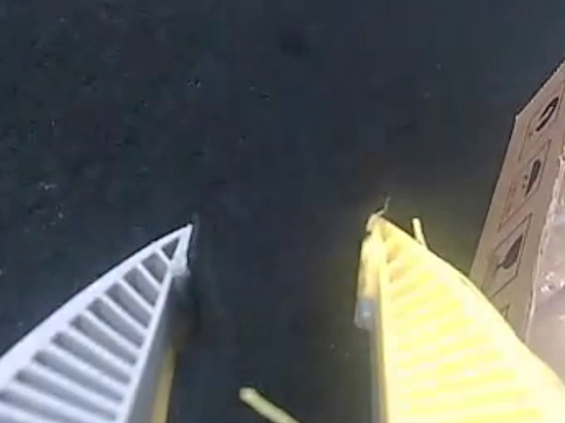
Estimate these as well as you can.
**How much more remote from the camera is the point at column 107, row 77 than the point at column 201, row 351?**
1.4 in.

**Which of the point at column 271, row 320 and the point at column 491, row 376 is the camera farther from?**
The point at column 271, row 320.

**How far is the point at column 107, row 77 from the box near column 536, row 169?**
5.2 in.

**For the point at column 20, row 100 and the point at column 416, row 333, which is farther from the camera?**
The point at column 20, row 100.

**Checking: how far is the box near column 536, row 169 from my camera right now?**
8.5 in.

**Need depth of the point at column 91, row 28 from the camera.**
9.3 in.

**Could you work out the distance between the point at column 201, row 351 and the point at column 91, row 28?**
4.4 in.

